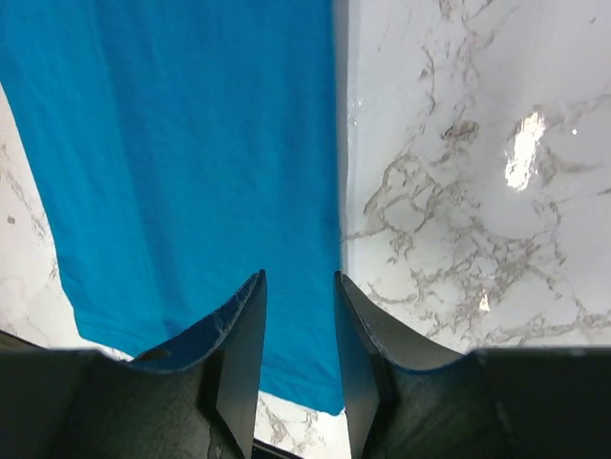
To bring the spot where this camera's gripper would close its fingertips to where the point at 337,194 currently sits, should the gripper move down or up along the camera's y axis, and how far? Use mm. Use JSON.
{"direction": "up", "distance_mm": 37}

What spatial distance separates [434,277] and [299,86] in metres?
0.104

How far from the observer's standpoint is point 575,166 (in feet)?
0.436

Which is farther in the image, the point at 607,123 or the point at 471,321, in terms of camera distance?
the point at 471,321

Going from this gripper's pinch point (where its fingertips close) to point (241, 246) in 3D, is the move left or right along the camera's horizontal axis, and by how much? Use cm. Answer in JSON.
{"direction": "left", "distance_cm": 3.3}

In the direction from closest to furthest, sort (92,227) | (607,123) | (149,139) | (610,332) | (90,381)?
(90,381)
(607,123)
(610,332)
(149,139)
(92,227)

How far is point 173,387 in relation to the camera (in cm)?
4.6

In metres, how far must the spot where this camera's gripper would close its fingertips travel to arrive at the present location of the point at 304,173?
0.053

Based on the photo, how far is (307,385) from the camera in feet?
0.741

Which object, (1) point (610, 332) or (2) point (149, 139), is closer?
(1) point (610, 332)

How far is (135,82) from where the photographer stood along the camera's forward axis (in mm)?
193

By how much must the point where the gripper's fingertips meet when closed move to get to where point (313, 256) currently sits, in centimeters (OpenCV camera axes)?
(0.7, -0.7, 4.2)

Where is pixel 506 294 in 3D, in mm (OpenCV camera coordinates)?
(87, 27, 160)

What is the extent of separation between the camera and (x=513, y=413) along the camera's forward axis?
31 millimetres

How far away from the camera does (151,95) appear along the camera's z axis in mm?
192

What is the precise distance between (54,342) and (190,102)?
297 millimetres

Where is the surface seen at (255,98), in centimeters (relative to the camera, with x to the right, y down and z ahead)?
(-2.2, -6.0, 16.9)

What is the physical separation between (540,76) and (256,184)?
4.91 inches

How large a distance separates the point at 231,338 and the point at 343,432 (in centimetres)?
18.6

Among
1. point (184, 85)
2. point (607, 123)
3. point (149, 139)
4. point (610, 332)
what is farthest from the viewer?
point (149, 139)

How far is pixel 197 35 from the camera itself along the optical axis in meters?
0.169

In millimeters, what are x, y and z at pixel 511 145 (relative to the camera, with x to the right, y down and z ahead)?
(78, -32, 139)

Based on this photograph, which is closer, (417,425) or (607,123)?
(417,425)

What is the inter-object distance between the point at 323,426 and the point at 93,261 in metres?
0.197

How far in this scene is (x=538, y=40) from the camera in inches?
4.88

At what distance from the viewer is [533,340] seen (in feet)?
0.532

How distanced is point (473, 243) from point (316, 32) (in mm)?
108
